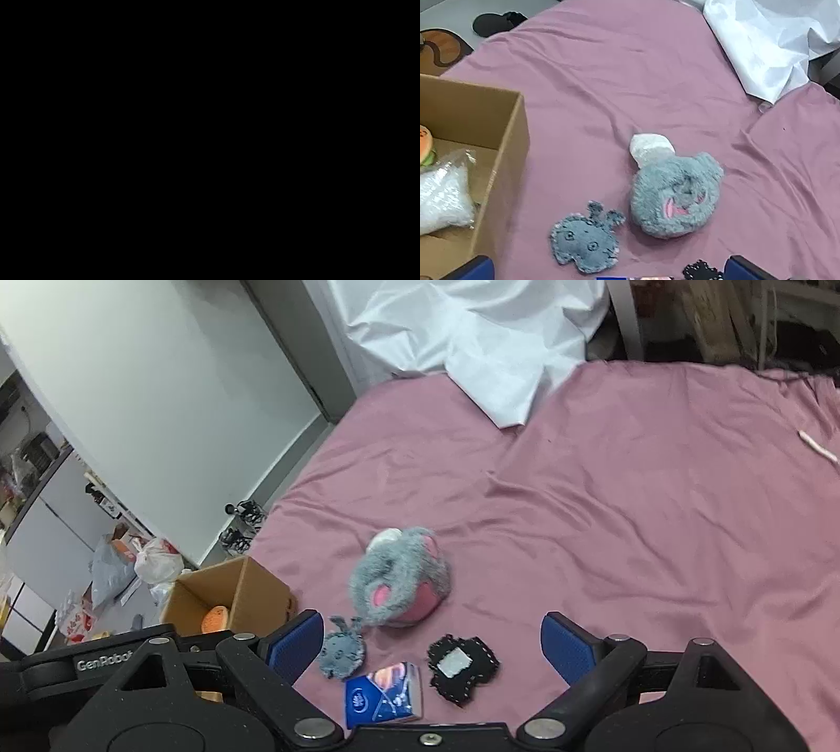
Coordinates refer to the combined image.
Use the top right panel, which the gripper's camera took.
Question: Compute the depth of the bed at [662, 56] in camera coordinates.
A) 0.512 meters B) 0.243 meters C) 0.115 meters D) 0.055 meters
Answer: A

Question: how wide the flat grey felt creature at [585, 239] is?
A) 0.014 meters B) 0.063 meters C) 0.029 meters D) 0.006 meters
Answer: B

